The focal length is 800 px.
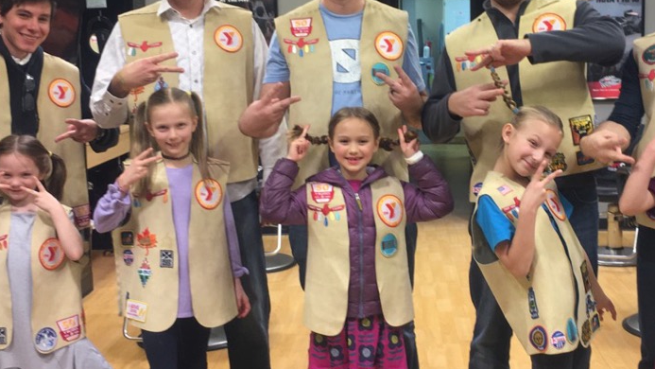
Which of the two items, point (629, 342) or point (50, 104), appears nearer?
point (50, 104)

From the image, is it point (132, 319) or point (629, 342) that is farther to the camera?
point (629, 342)

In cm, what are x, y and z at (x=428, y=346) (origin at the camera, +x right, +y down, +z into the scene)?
(51, 82, 402)

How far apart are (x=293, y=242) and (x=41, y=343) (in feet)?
2.94

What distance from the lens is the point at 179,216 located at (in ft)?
8.55

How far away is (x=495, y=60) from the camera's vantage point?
216cm

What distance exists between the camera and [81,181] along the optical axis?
10.7 ft

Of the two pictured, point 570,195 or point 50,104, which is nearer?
point 570,195

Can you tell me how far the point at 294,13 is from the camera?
2554 mm

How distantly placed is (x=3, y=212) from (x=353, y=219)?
1.18 meters

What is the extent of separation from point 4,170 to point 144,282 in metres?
0.58

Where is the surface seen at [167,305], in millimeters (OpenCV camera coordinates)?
(-495, 375, 2576)

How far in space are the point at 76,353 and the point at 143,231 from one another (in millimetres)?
537

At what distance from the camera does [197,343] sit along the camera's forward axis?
274 centimetres

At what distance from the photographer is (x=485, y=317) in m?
2.50

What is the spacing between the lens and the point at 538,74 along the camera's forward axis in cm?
233

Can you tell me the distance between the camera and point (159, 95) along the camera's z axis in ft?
8.29

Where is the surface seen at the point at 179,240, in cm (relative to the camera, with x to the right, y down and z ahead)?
(-47, 18, 261)

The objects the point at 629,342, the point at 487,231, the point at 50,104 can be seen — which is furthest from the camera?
the point at 629,342

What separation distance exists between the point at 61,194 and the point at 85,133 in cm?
27

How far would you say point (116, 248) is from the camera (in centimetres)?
268

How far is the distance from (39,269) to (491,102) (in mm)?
1567

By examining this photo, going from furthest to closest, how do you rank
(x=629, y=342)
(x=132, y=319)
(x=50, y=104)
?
(x=629, y=342) → (x=50, y=104) → (x=132, y=319)
